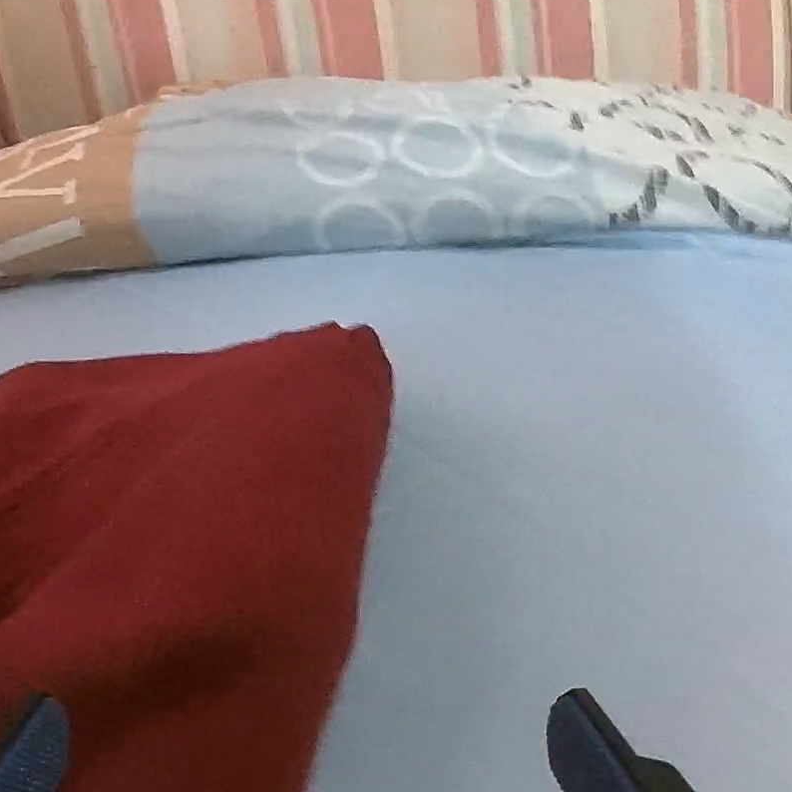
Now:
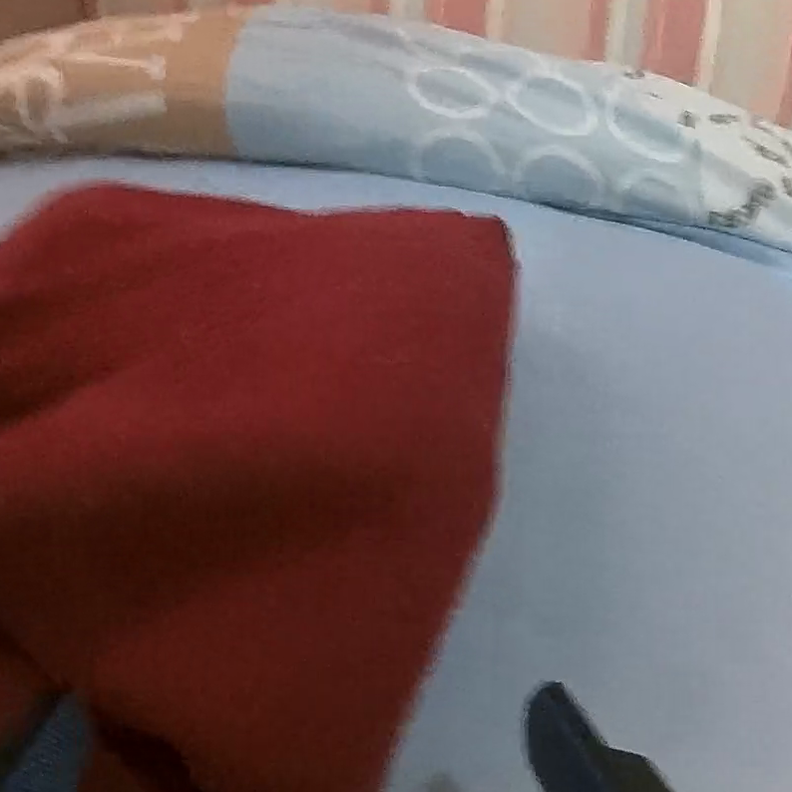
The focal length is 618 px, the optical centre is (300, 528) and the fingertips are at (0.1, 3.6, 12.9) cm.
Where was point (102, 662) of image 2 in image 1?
[80, 784]
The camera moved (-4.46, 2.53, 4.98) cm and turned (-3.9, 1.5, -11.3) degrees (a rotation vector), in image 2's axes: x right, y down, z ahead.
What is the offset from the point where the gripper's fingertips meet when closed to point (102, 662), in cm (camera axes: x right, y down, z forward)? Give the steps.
In image 1: (80, 784)
Lens distortion: too large to triangulate
Depth by eye ≈ 12.3 cm
Right of the camera ≈ -4.2 cm
Down from the camera ≈ 2.8 cm
From the fingertips = (right, down, depth) − fingertips = (-4.2, 2.8, 12.3) − (0.1, 3.6, 12.9) = (-4.3, -0.8, -0.6) cm
Would the fingertips close on that exact spot? maybe
